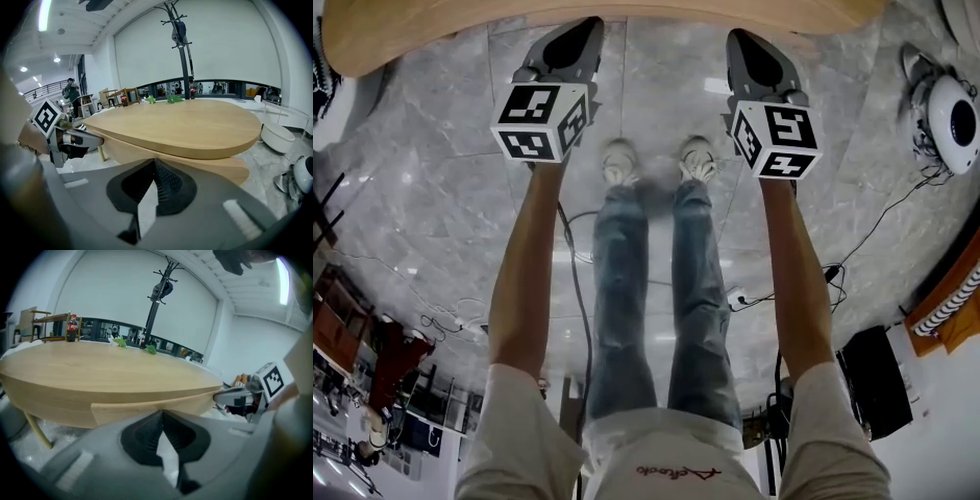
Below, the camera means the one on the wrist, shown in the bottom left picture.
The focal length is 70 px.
Estimate how far the spot at pixel x=103, y=387 lies from the spot at pixel x=149, y=387 in the physical scene.
5.2 centimeters.
Please report the distance between the lens and the spot at pixel x=149, y=387.
9.0 centimeters.
Let me know the depth of the spot at pixel x=221, y=411.
74.3 centimeters.
Range to the spot at pixel x=225, y=383?
210.0 centimeters.
Does the spot at pixel x=211, y=365 appear closer to the camera than the spot at pixel x=157, y=346 in this picture?
No.
does the spot at pixel x=177, y=401 exceed 5 centimeters in distance from the camera
Yes.
Give an estimate of the distance between the spot at pixel x=157, y=346 and the spot at pixel x=225, y=383.
258.8 centimeters.
